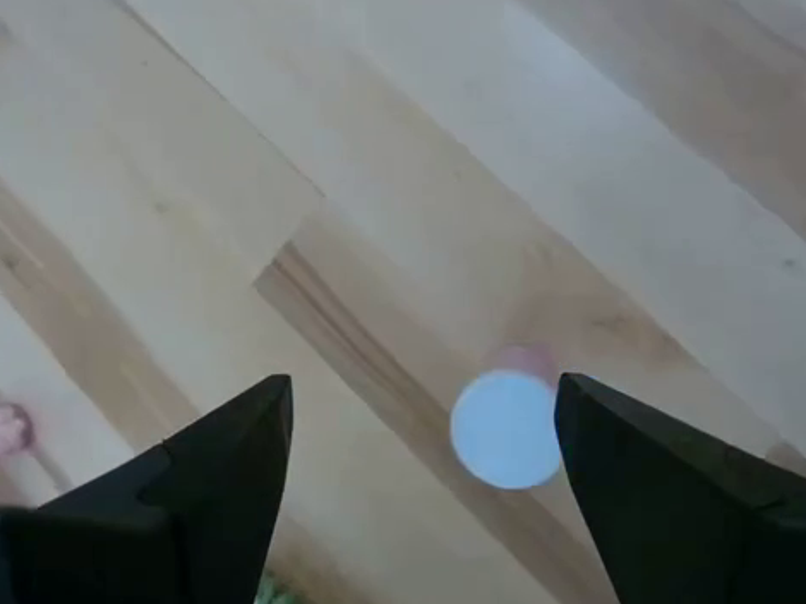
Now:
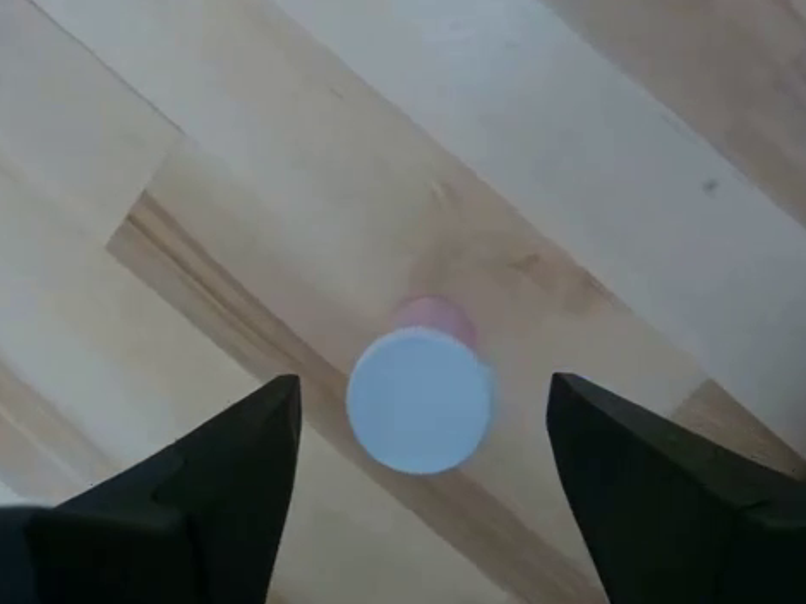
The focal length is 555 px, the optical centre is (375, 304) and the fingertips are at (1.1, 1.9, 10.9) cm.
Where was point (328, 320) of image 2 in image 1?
[433, 359]
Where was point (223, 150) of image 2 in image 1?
[357, 212]
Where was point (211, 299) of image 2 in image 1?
[337, 335]
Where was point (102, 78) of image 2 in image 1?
[263, 149]
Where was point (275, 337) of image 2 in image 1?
[387, 370]
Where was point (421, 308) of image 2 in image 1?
[513, 354]
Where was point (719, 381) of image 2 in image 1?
[793, 444]
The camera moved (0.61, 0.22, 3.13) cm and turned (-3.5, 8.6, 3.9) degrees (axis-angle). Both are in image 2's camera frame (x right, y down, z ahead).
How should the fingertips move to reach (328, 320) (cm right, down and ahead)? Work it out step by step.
Match in image 1: (433, 359)
Lens distortion: small
With the camera's turn undone = (433, 359) rotated by (3.5, -8.6, -3.9) degrees = (352, 324)
Parallax in x = 352 - 328 = 24 px
Pixels from centre = 352 - 375 = -23 px
Depth = (focal length * move right - pixels from centre * move ahead) / parallax = (555 * 0.61 - (-23) * 3.13) / 24 = (338.55 - (-71.99)) / 24 = 410.54 / 24 = 17.1 cm
Right of the camera = (x - centre x) * depth / focal length = (328 - 375) * 17.1 / 555 = -1.4 cm
Down from the camera = (y - centre y) * depth / focal length = (320 - 304) * 17.1 / 555 = 0.5 cm
Offset = (right, down, depth) - fingertips = (-1.4, 0.5, 17.1) - (1.1, 1.9, 10.9) = (-2.5, -1.4, 6.2) cm
Between the fingers? no
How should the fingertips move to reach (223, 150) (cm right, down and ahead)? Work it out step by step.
Match in image 1: (357, 212)
Lens distortion: small
With the camera's turn undone = (357, 212) rotated by (3.5, -8.6, -3.9) degrees = (264, 179)
Parallax in x = 264 - 223 = 41 px
Pixels from centre = 264 - 375 = -111 px
Depth = (focal length * move right - pixels from centre * move ahead) / parallax = (555 * 0.61 - (-111) * 3.13) / 41 = (338.55 - (-347.43)) / 41 = 685.98 / 41 = 16.7 cm
Right of the camera = (x - centre x) * depth / focal length = (223 - 375) * 16.7 / 555 = -4.6 cm
Down from the camera = (y - centre y) * depth / focal length = (150 - 304) * 16.7 / 555 = -4.6 cm
Offset = (right, down, depth) - fingertips = (-4.6, -4.6, 16.7) - (1.1, 1.9, 10.9) = (-5.7, -6.5, 5.8) cm
Between the fingers? no
